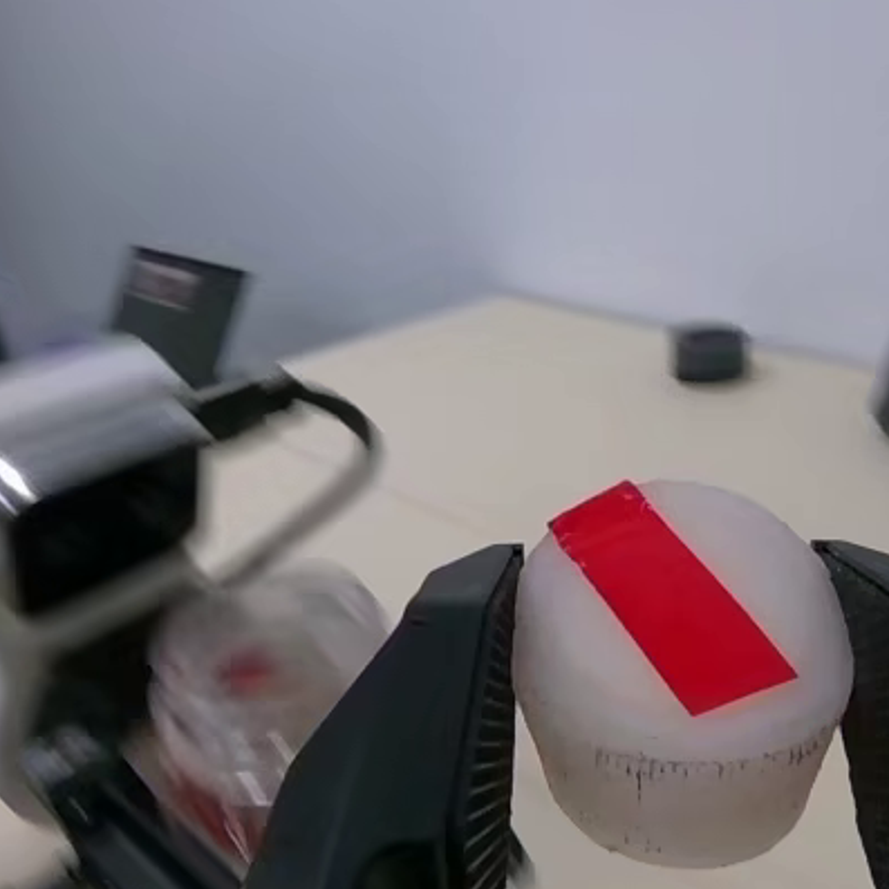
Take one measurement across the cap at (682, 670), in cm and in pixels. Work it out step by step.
Physical size ≈ 3.9 cm
Opposite edges: (682, 482), (682, 865)
Size in pixels = 865 − 482 = 383 px
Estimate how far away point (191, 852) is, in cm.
16.8
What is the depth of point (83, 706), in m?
0.191
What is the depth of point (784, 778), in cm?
8.2
